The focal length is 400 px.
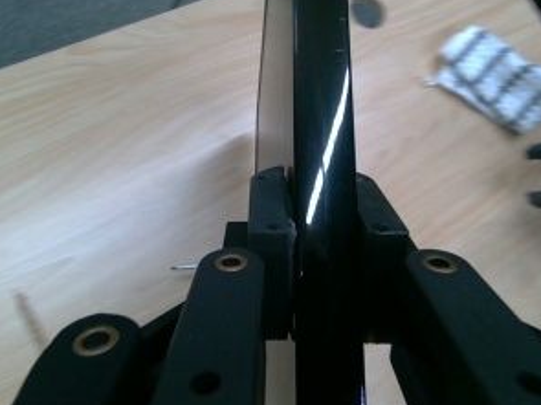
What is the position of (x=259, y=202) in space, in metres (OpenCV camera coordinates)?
(-0.003, 0.000, 0.092)

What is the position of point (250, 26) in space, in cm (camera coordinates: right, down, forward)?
(-2.3, -19.9, 44.3)

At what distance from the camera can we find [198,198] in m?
0.395

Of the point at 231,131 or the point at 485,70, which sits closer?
the point at 231,131

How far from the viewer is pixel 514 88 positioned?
47.6 cm

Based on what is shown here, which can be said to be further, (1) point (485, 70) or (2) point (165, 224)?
(1) point (485, 70)

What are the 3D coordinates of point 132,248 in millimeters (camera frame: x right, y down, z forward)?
(-129, 43, 372)

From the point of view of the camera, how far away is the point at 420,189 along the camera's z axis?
1.493ft

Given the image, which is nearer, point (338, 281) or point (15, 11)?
point (338, 281)

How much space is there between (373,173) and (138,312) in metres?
0.282

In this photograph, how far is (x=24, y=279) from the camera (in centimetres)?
34.5

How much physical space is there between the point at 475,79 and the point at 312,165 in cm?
47.3

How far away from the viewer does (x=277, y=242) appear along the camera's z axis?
0.263ft

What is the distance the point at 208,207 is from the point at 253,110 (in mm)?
117

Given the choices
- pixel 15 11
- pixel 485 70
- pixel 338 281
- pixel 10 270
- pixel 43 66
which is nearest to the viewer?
pixel 338 281

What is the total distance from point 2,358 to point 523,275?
1.770 feet

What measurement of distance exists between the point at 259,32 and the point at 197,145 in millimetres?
154

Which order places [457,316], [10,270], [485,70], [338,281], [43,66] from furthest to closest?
[485,70] → [43,66] → [10,270] → [338,281] → [457,316]

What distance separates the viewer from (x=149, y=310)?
36.5 cm

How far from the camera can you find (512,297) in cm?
45.7

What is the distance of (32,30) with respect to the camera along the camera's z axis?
1.020 meters

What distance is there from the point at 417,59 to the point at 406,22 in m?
0.051

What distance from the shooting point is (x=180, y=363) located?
53 mm
